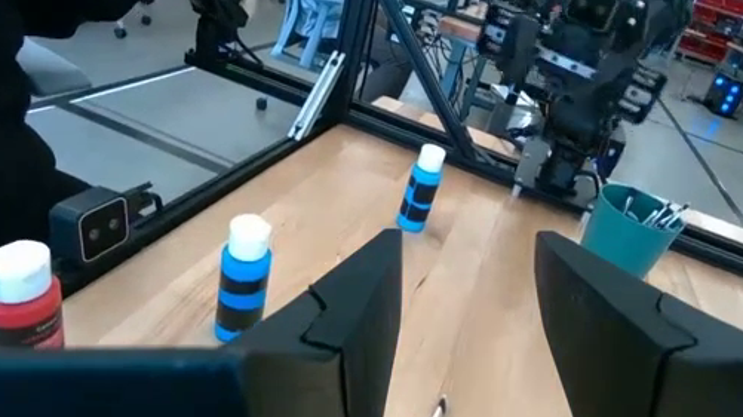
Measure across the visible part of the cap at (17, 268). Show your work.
Actual span ≈ 3.2 cm
Endpoints: (13, 243), (23, 301)
Span in the image = √((23 − 13)² + (301 − 243)²) = 59 px
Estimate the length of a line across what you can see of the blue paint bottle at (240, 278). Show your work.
Actual span ≈ 3.0 cm
Endpoints: (222, 275), (266, 283)
Span in the image = √((266 − 222)² + (283 − 275)²) = 45 px
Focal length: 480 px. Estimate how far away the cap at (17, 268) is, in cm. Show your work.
Depth = focal length × actual span ÷ span in the image = 480 × 3.2 ÷ 59 = 26.0 cm
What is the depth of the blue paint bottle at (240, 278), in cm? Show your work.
Depth = focal length × actual span ÷ span in the image = 480 × 3.0 ÷ 45 = 32.0 cm
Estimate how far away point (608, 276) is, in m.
0.08
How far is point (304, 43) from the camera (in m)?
2.40
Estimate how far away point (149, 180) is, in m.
1.86
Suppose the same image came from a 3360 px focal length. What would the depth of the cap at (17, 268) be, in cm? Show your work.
Depth = focal length × actual span ÷ span in the image = 3360 × 3.2 ÷ 59 = 182.2 cm
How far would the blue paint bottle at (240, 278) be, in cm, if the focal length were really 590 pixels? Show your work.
Depth = focal length × actual span ÷ span in the image = 590 × 3.0 ÷ 45 = 39.3 cm
